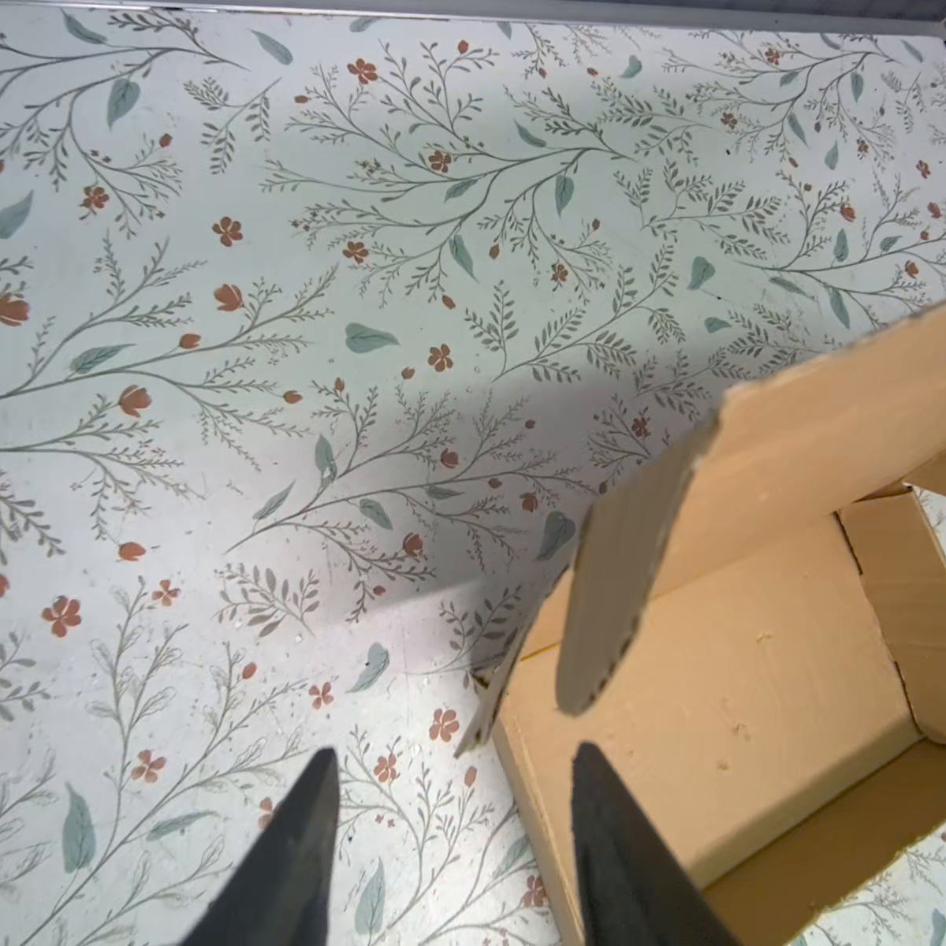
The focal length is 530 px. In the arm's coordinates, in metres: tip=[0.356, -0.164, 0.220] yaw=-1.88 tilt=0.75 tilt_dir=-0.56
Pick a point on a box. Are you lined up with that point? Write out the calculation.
Box: at (797, 720)
Going straight down, the gripper lands at: (360, 675)
Gap right in the image ≈ 0.272 m
Gap up in the image ≈ -0.031 m
Image right, in the arm's axes = (cos(yaw), sin(yaw)) = (cos(-1.88), sin(-1.88)) = (-0.304, -0.953)
Image up, in the arm's axes = (-sin(yaw), cos(yaw)) = (0.953, -0.304)
Move = gap right * image right + gap up * image up = 0.272 * (-0.304, -0.953) + (-0.031) * (0.953, -0.304) = (-0.112, -0.250) m
Target = tip + move = (0.356, -0.164) + (-0.112, -0.250) = (0.244, -0.414) m
Distance to move = sqrt((-0.112)^2 + (-0.250)^2) = 0.274 m
Lined up (within 0.02 m)? 0.274 >= 0.02, so no
